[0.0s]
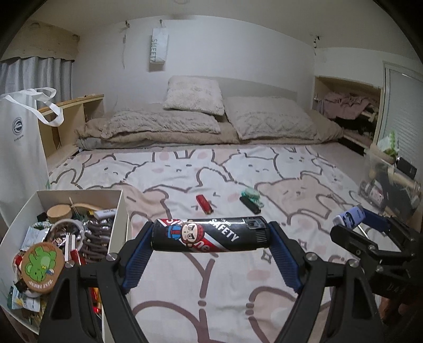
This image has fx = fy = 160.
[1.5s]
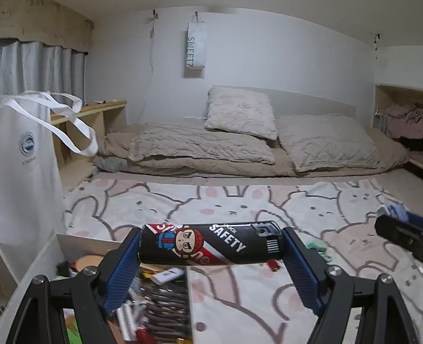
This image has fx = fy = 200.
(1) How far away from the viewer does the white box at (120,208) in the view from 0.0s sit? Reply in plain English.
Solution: Around 10.4 inches.
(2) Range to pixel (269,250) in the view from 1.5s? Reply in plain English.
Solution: Its depth is about 3.9 inches.
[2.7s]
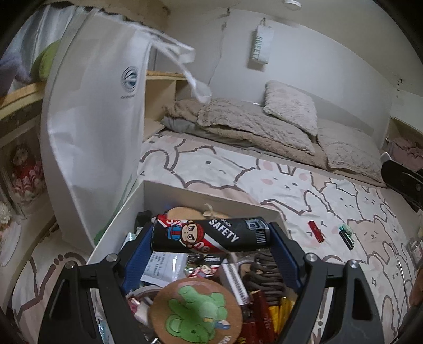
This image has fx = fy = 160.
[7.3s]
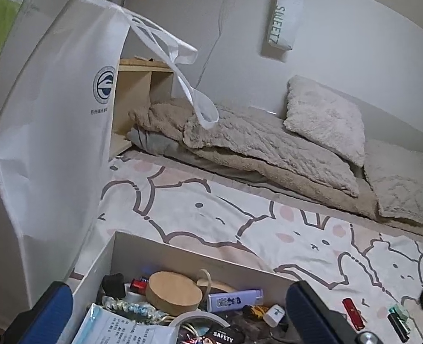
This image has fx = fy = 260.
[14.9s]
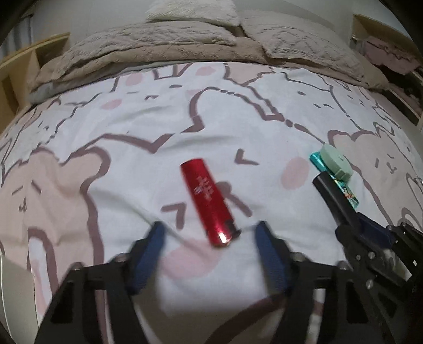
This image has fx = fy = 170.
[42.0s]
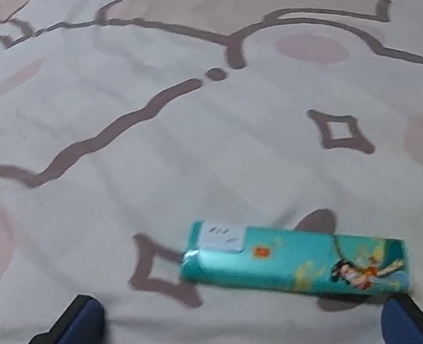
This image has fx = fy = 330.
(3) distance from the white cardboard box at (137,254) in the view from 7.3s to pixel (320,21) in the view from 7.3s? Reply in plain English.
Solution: 50.5 inches
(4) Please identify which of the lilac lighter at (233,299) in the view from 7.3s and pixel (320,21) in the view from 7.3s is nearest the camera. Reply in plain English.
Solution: The lilac lighter at (233,299) in the view from 7.3s is closest.
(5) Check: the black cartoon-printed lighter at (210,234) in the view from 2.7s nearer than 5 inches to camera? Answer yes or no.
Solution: yes
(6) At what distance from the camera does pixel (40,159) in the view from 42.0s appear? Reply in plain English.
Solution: Somewhere near 6.3 inches.
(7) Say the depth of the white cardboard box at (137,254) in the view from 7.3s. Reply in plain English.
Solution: 12.2 inches from the camera.
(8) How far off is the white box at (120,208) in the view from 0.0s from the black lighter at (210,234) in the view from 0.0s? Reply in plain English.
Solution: Roughly 9.2 inches in a straight line.
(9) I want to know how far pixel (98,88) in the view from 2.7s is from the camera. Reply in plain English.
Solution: 5.8 inches, roughly.
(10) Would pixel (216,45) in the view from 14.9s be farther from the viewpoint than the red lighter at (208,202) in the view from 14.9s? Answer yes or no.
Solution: yes
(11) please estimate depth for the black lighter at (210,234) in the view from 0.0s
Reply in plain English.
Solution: Somewhere near 4.0 inches.
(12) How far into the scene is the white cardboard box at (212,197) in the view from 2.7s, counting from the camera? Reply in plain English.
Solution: 11.1 inches from the camera.
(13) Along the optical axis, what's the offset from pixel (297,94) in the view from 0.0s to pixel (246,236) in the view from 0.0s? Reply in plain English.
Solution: Looks like -45.7 inches.
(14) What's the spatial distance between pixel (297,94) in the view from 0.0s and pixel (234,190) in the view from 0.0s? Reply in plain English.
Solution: The distance is about 55.4 inches.
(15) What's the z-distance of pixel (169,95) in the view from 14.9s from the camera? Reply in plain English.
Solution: That's 9.8 inches.
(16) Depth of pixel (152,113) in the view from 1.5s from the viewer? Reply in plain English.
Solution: Somewhere near 47.9 inches.
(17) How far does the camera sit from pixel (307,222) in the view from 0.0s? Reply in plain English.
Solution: Somewhere near 14.9 inches.
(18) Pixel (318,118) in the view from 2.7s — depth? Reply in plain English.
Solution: About 36.9 inches from the camera.
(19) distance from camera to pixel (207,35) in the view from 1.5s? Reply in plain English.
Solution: Its depth is about 40.8 inches.
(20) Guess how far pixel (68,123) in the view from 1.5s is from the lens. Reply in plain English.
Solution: Maybe 33.4 inches.
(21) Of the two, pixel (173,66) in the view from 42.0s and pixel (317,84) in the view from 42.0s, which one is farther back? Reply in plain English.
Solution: pixel (173,66) in the view from 42.0s
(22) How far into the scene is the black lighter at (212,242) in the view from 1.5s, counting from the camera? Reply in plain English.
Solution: It's roughly 4.0 inches from the lens.
